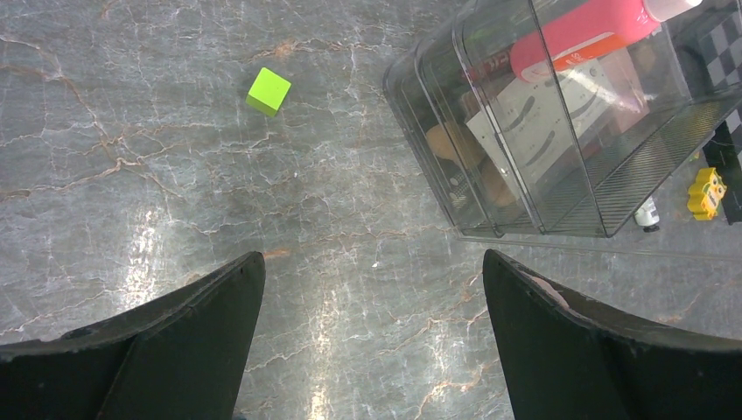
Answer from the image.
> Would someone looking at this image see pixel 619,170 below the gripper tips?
no
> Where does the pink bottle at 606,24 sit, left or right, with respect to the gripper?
right
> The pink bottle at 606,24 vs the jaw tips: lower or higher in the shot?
higher
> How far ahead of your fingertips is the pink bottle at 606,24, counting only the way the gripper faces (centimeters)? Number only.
13
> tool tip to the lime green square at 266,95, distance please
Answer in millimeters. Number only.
189
